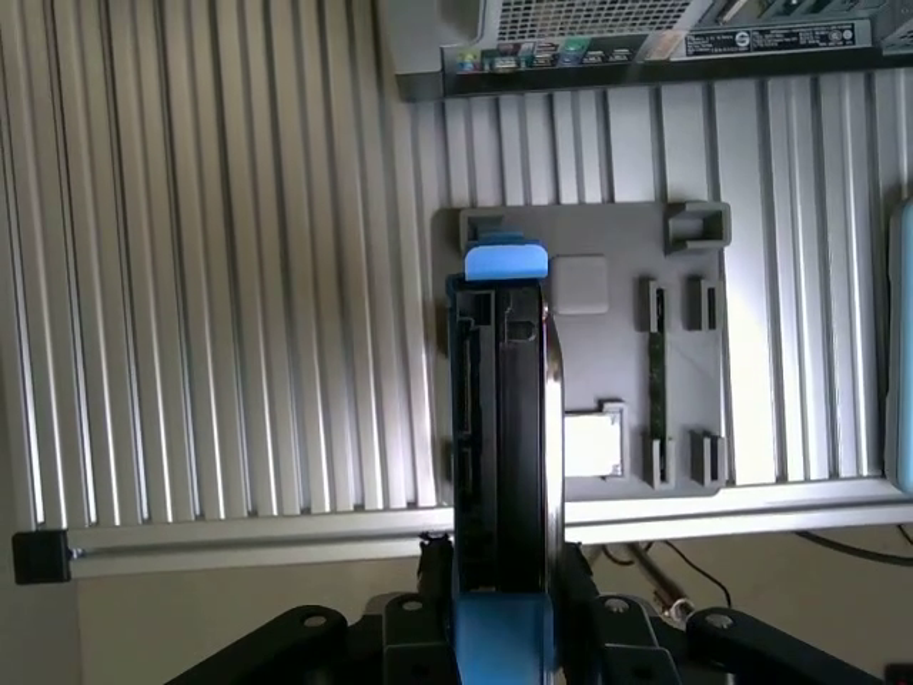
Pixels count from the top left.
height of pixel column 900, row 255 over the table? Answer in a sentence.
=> Measured up from the table, pixel column 900, row 255 is at 26 mm.
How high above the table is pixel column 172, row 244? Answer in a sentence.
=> Pixel column 172, row 244 is 0 mm above the table.
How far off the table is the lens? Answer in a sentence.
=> The lens's height over the table is 412 mm.
